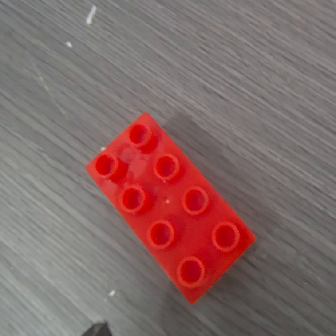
Query: Is the gap between the camera and the loose red brick at column 171, row 205 smaller than 46 mm?
Result: No.
Query: I'm trying to tell which is farther from the camera, point column 12, row 155 or point column 304, row 187.
Result: point column 12, row 155
Query: Could you figure out which of point column 169, row 24 and point column 293, row 286 is farther away?
Result: point column 169, row 24
Query: What's the depth to point column 278, row 95 in mm? A rough figure will do.
Result: 124
Query: Along the viewing direction, how far away is point column 231, row 124 in mm? A rough figure will do.
Result: 126
Query: Let me check the distance from point column 228, row 152 to the loose red brick at column 171, row 205. (in mm) A rough figure will do.
Result: 37
Query: what is distance of point column 228, row 152 to the camera
(in mm) A rough figure will do.
Result: 124
